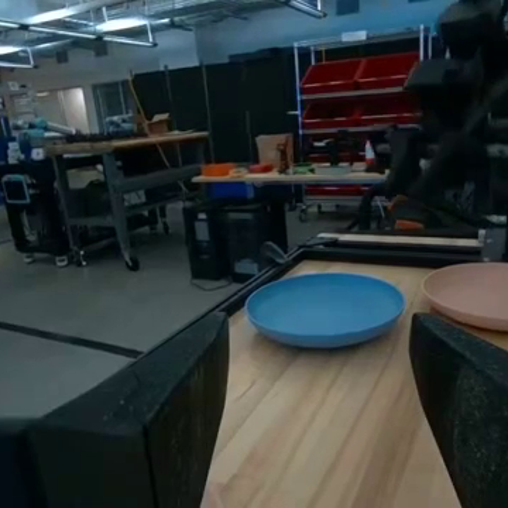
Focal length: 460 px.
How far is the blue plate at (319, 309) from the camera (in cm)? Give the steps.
Real span ≈ 19.3 cm
Edges: (247, 310), (402, 310)
Span in pixels = 402 - 247 = 155 px
Depth = focal length × real span / span in pixels = 460 × 19.3 / 155 = 57.3 cm
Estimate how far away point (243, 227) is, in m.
3.492
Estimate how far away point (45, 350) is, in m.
2.528
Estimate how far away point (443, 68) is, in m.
0.449
